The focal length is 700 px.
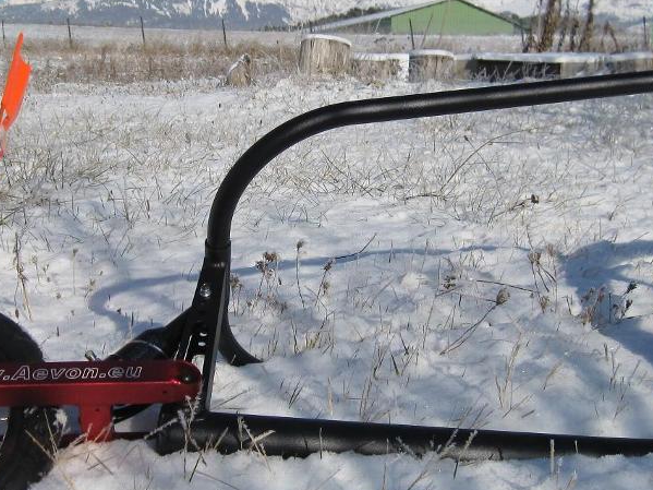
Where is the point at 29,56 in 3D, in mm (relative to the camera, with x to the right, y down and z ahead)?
(-5557, -3546, 12534)

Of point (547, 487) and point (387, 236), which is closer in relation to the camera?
point (547, 487)

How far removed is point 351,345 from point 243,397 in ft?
1.89

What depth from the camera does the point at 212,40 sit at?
18.0m

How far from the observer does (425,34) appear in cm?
1080

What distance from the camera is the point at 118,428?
2.10m

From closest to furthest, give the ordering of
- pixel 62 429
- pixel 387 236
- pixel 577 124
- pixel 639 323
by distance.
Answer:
pixel 62 429, pixel 639 323, pixel 387 236, pixel 577 124

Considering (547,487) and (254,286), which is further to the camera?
(254,286)

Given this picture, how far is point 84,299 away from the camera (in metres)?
3.17

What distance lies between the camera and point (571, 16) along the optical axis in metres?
15.5

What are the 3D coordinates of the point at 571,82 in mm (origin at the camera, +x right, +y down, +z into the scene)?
(641, -431, 1952)

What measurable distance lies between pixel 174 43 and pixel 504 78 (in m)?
9.67

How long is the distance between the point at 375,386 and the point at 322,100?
676 cm

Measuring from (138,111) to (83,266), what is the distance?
5098 mm

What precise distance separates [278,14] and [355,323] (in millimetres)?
9887

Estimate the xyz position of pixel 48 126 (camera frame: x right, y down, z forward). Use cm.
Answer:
(-290, -124, 699)

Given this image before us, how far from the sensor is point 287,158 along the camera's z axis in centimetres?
571

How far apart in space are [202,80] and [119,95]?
190cm

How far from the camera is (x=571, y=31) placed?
49.2 feet

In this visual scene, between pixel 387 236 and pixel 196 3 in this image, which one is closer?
pixel 387 236

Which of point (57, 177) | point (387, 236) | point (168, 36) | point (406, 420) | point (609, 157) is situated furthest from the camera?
point (168, 36)

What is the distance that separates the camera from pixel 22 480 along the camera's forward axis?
1728mm

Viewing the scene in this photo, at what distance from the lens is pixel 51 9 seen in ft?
47.5
